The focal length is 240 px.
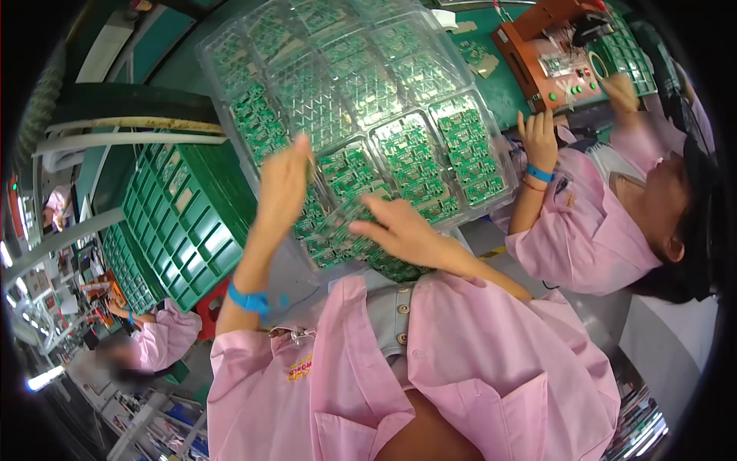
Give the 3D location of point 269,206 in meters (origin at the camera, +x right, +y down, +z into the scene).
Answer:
(-0.093, -0.032, 0.221)

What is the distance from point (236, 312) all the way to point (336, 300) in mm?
132

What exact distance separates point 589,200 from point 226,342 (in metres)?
0.632

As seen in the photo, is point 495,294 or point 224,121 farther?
point 224,121

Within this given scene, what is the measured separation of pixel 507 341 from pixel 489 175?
0.273 meters

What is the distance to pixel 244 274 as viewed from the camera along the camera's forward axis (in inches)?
9.59

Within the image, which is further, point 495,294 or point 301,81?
point 301,81

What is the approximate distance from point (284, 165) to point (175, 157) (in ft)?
1.276

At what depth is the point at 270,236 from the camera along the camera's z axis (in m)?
0.230

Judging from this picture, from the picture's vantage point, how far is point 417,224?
249mm

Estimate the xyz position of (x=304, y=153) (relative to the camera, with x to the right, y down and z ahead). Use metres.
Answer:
(-0.060, -0.085, 0.221)

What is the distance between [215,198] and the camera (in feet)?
1.312

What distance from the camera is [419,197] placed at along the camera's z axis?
359mm

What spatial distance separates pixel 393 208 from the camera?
248 millimetres

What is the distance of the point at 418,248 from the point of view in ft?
0.815

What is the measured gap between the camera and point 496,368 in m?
0.146

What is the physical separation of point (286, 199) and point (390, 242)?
11.7cm

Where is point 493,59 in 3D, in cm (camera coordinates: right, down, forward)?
(29.3, -40.3, 35.7)

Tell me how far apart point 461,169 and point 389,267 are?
19.1 cm

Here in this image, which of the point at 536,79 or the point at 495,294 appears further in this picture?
the point at 536,79

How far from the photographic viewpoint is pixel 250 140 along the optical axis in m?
0.343
